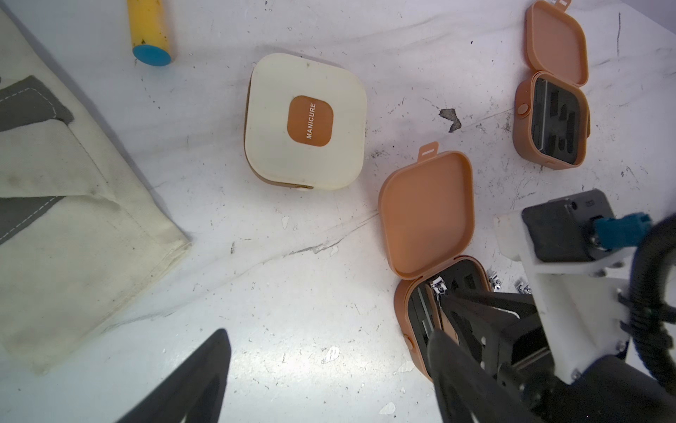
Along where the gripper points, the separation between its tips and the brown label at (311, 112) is 6.5 inches.
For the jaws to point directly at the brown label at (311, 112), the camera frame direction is up.
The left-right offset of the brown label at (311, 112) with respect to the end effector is 0.8 inches left.
